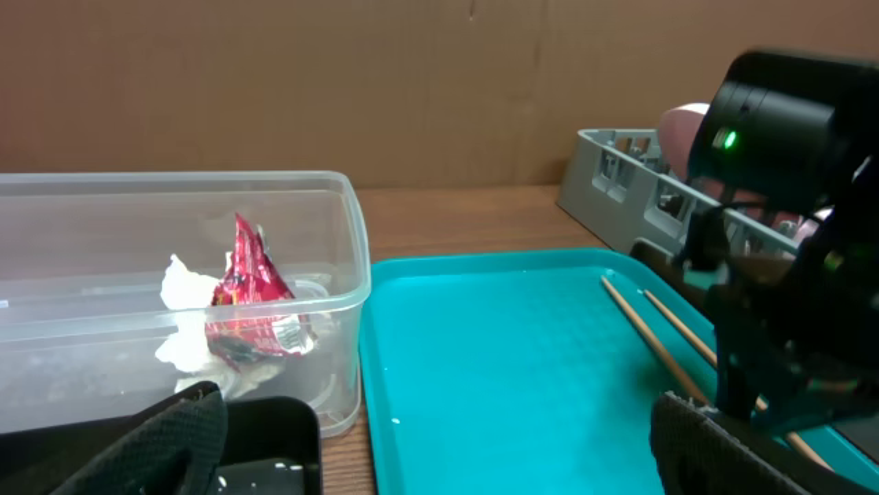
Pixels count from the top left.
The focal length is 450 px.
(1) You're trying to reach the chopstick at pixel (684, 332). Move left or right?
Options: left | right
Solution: right
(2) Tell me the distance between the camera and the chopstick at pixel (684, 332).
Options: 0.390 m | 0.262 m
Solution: 0.390 m
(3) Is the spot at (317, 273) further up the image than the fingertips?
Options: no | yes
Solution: yes
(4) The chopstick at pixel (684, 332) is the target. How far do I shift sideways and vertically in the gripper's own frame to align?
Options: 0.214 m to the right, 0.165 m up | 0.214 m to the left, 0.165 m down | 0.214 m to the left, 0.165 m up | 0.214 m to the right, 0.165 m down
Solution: 0.214 m to the right, 0.165 m down
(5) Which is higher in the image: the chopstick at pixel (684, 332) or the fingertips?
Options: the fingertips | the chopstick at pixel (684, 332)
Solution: the chopstick at pixel (684, 332)
